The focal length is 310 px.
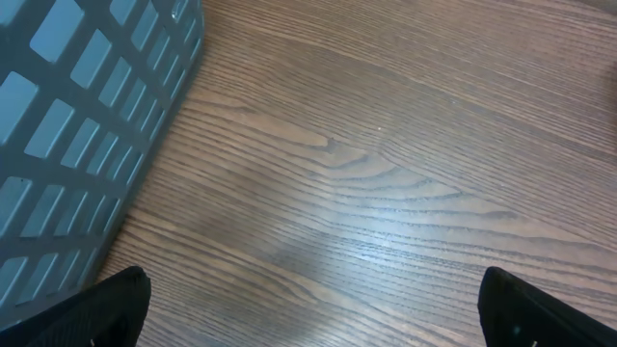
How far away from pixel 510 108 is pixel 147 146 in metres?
0.33

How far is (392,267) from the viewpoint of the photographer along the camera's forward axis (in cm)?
27.1

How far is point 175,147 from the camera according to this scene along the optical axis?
0.28 metres

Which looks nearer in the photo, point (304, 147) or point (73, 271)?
point (73, 271)

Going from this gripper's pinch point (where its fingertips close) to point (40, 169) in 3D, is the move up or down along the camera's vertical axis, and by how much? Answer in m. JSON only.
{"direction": "up", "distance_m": 0.036}

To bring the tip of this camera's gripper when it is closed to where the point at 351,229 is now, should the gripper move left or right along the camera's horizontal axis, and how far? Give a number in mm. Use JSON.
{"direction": "right", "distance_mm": 38}

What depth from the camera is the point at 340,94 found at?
0.30 metres

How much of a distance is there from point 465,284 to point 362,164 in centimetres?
13.8

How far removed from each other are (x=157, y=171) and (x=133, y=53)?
0.13 m

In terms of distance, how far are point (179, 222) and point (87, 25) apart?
0.563ft

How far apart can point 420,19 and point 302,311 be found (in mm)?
308

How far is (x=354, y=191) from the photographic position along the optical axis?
0.927 ft

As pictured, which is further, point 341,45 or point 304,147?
point 341,45

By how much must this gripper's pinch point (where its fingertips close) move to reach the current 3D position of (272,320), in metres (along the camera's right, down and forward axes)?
(-0.029, 0.086, 0.161)

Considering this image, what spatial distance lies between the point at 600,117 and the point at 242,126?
0.36 m

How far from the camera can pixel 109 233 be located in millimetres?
228

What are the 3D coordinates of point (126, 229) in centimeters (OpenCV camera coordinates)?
(-15.5, 4.7, 26.4)

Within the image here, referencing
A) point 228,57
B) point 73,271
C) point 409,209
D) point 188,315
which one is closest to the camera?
point 73,271

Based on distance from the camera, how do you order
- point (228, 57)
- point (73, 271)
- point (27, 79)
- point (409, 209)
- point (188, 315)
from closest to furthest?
point (27, 79) → point (73, 271) → point (188, 315) → point (409, 209) → point (228, 57)

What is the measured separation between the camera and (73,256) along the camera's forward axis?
18.9 centimetres

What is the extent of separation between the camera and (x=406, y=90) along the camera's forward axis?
30.7 cm

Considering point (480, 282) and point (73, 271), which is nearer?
point (73, 271)

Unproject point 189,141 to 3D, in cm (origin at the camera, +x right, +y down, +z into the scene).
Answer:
(-10.8, -3.0, 28.3)

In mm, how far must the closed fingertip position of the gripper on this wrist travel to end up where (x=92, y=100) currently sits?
140

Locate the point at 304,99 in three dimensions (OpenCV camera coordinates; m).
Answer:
(-0.005, -0.071, 0.299)

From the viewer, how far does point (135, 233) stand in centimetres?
26.4

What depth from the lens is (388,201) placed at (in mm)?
283
